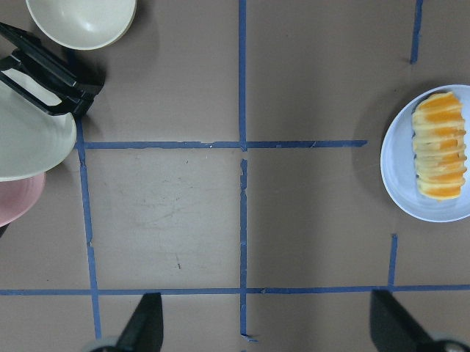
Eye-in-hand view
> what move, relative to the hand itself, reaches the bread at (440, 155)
Right 26.6 centimetres; up 5.2 centimetres; forward 31.8 centimetres
